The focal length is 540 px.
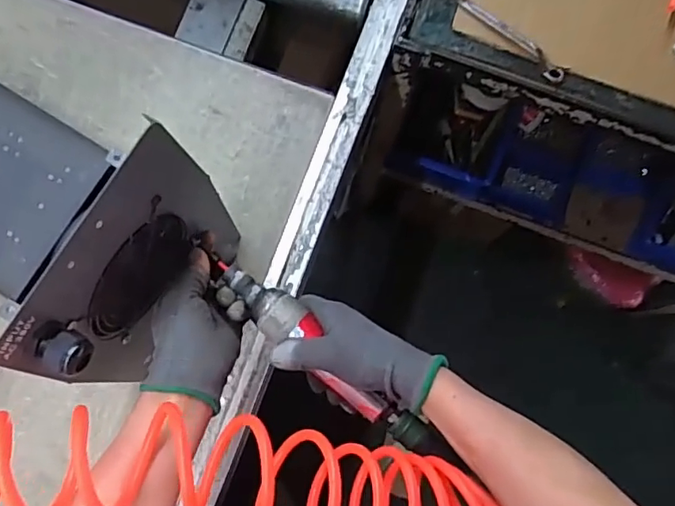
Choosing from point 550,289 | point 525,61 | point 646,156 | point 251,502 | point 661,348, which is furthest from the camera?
point 550,289

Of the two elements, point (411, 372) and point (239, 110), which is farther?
point (239, 110)

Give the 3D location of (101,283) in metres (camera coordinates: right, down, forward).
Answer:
(-0.167, 0.023, 0.377)

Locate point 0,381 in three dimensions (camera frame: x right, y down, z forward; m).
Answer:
(-0.371, 0.143, 0.572)

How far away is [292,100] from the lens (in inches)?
25.89

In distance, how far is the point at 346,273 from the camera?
4.403ft

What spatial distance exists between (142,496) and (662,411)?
3.902 feet

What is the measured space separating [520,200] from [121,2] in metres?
0.877

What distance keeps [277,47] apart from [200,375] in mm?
830

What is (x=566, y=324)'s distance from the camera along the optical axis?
1242 millimetres

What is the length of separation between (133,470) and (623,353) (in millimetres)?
1142

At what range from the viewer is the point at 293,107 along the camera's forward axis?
655 mm

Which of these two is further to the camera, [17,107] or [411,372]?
[17,107]

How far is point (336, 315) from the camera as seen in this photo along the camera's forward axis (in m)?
0.447

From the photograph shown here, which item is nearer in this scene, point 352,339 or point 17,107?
point 352,339

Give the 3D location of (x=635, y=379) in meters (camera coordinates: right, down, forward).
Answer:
(0.666, 0.288, 1.181)

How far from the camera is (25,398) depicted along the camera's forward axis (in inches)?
22.40

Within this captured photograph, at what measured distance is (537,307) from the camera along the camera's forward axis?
1.271 m

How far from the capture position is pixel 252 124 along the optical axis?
65.0 cm

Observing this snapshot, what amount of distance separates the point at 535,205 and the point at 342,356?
739 mm

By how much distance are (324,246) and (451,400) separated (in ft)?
3.130

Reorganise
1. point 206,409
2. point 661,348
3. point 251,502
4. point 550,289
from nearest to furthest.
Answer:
point 206,409
point 251,502
point 661,348
point 550,289

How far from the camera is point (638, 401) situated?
1.187 m
